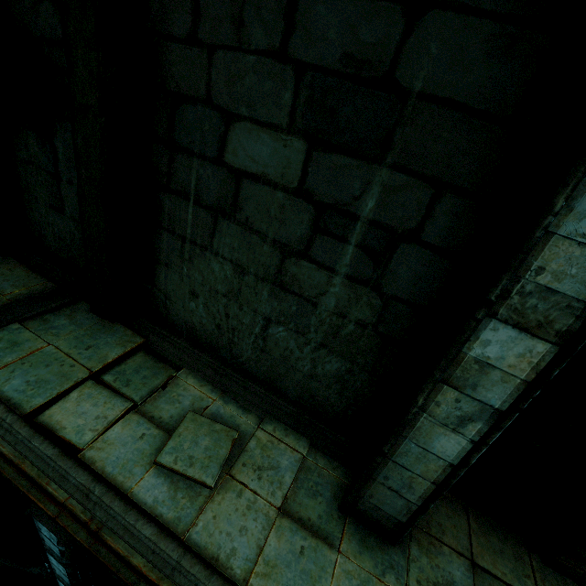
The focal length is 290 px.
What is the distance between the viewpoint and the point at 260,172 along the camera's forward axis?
3.54 meters

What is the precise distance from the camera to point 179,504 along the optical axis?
3348 millimetres

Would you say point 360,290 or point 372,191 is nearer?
point 372,191

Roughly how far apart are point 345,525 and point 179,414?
2.66 m

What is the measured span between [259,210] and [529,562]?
19.1ft

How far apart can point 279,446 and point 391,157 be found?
399 centimetres

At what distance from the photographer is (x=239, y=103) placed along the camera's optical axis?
3.34 metres

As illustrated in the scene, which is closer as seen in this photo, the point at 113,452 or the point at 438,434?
the point at 438,434

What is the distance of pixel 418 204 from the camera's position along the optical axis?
298 centimetres

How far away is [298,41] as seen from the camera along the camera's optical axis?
288 cm

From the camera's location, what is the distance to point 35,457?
3342 millimetres

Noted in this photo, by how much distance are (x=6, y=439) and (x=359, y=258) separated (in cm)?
463

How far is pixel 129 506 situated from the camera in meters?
3.12

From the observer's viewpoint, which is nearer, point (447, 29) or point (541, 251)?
point (541, 251)

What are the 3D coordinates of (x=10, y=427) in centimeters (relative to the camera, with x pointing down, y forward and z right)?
(159, 347, -335)

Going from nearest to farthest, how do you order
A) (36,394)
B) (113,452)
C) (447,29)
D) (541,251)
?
(541,251)
(447,29)
(113,452)
(36,394)

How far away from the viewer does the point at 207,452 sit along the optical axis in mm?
3824

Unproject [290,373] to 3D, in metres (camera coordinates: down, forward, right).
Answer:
(1.25, 4.57, -0.04)

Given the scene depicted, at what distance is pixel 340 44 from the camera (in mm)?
2750

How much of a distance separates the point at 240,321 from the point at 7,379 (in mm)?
3182

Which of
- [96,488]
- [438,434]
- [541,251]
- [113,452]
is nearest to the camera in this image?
[541,251]

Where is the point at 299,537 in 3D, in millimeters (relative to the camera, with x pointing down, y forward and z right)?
(2839, 3396, 80)

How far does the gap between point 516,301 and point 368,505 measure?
2.96 metres
